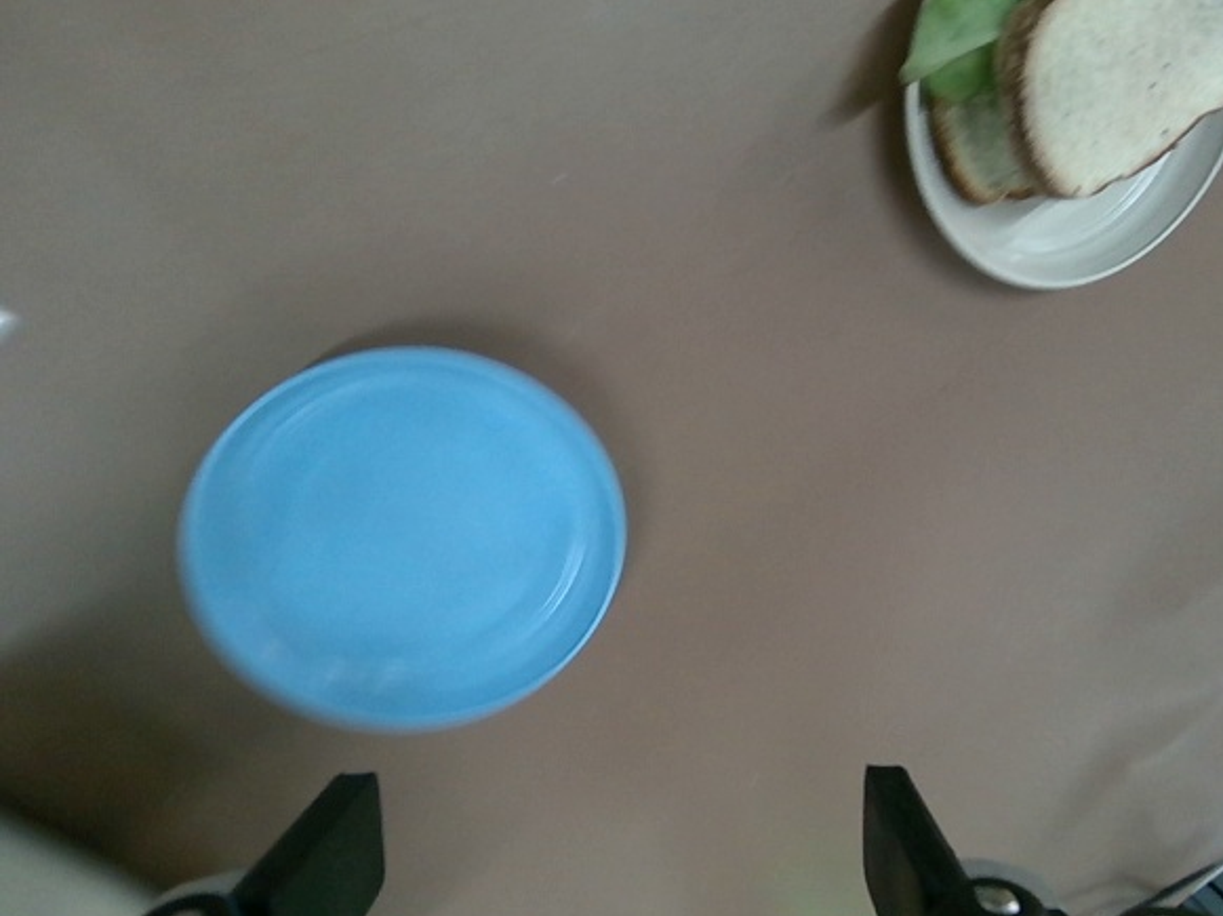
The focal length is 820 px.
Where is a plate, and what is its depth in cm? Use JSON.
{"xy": [405, 523], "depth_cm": 39.8}
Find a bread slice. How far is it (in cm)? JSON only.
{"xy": [1120, 53], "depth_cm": 36.6}
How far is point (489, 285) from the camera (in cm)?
37.7
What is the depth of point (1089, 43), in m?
0.36
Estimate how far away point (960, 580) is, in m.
0.52
